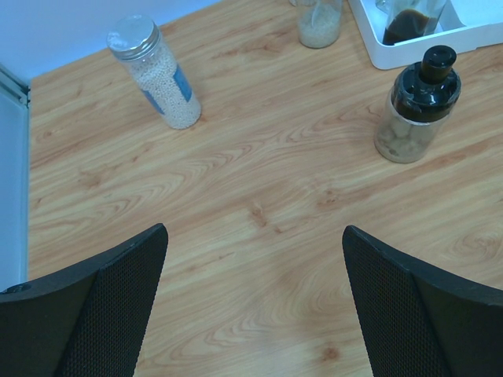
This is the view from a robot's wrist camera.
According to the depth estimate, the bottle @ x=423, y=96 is 27.8 cm from the camera.
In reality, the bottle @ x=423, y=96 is 6.0 cm wide.
